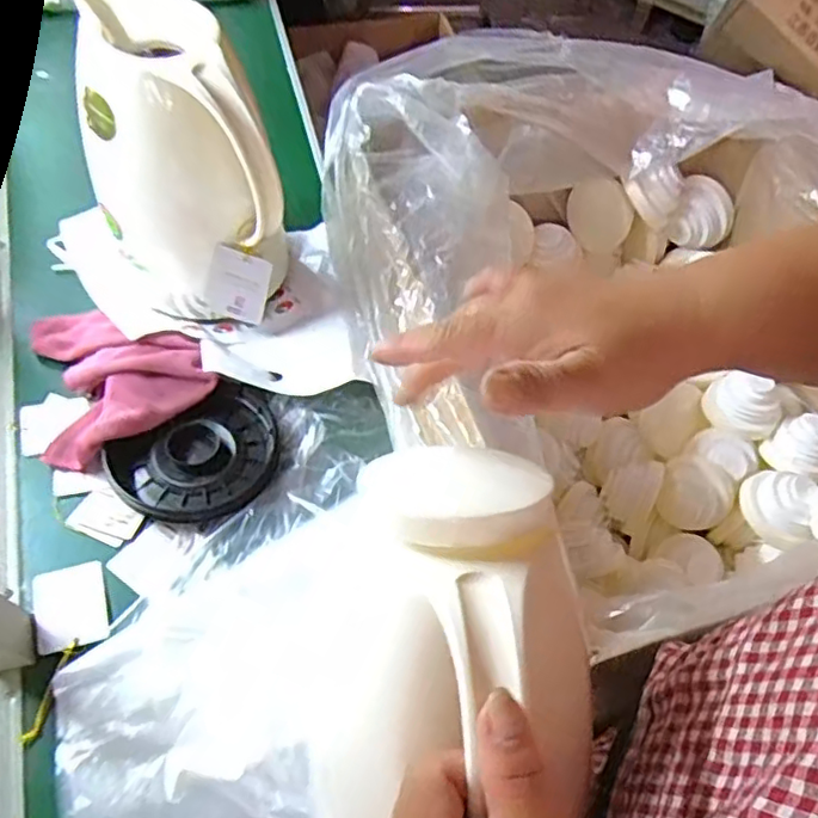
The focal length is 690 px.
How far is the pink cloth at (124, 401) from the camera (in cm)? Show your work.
Edge pixels: (32, 349), (199, 349)
Actual size ≈ 15.2 cm
Size in the image = 199 - 32 = 167 px
Distance from the camera = focal length · actual size / size in the image = 690 · 15.2 / 167 = 62.8 cm
